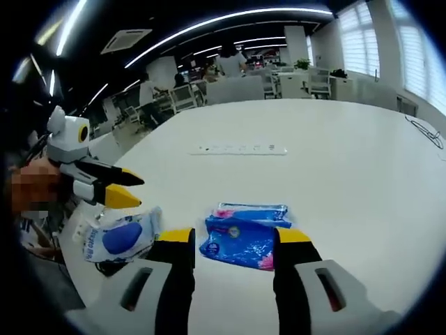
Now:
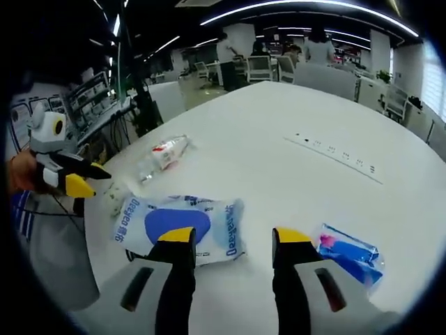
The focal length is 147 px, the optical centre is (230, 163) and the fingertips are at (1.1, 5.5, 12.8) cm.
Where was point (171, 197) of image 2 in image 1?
[117, 221]
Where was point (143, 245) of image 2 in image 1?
[105, 255]
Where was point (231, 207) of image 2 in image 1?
[152, 214]
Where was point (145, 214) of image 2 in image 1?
[102, 236]
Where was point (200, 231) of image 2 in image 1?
[135, 235]
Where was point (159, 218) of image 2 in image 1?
[112, 236]
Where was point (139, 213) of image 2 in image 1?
[98, 237]
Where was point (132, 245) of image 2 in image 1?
[98, 258]
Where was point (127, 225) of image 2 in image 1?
[92, 247]
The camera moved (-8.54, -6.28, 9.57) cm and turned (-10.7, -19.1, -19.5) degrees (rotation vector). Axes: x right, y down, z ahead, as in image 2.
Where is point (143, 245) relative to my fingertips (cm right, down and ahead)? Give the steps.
Same point in image 1: (105, 255)
Lens distortion: large, but it mostly cancels out here
Corrected for the turn = (105, 255) rotated by (10.7, 19.1, 19.5) degrees = (164, 180)
Shift in y = 180 - 245 = -65 px
Pixels from centre = 180 - 163 = 17 px
Depth = (focal length · move down - pixels from centre · move ahead) / shift = (147 · (-6.28) - 17 · 9.57) / (-65) = (-923.16 - 162.69) / (-65) = -1085.85 / (-65) = 16.7 cm
Right of the camera ≈ -12.9 cm
Down from the camera ≈ 12.2 cm
From the fingertips = (right, down, depth) - fingertips = (-12.9, 12.2, 16.7) - (1.1, 5.5, 12.8) = (-14.0, 6.7, 3.9) cm
Between the fingers? no
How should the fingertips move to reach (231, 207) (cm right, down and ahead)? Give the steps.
Same point in image 1: (152, 214)
Lens distortion: large, but it mostly cancels out here
Corrected for the turn = (152, 214) rotated by (10.7, 19.1, 19.5) degrees = (202, 164)
Shift in y = 164 - 207 = -43 px
Pixels from centre = 164 - 163 = 1 px
Depth = (focal length · move down - pixels from centre · move ahead) / shift = (147 · (-6.28) - 1 · 9.57) / (-43) = (-923.16 - 9.57) / (-43) = -932.73 / (-43) = 21.7 cm
Right of the camera ≈ 0.1 cm
Down from the camera ≈ 6.7 cm
From the fingertips = (right, down, depth) - fingertips = (0.1, 6.7, 21.7) - (1.1, 5.5, 12.8) = (-1.0, 1.2, 8.9) cm
Between the fingers? no
